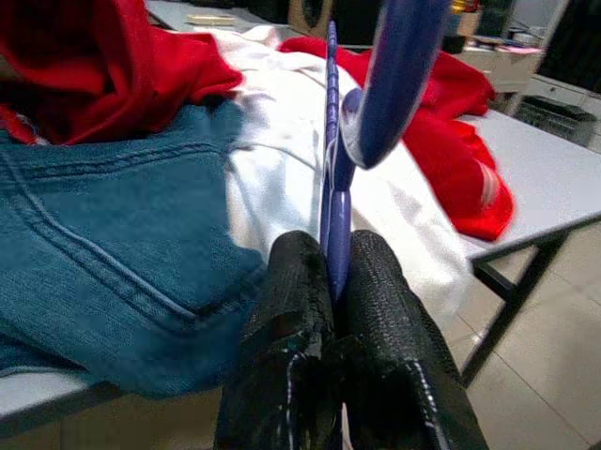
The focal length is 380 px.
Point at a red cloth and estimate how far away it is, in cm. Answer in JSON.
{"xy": [105, 75], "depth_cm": 22.0}
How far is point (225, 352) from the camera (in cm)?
14.8
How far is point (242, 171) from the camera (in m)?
0.233
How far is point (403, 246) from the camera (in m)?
0.244
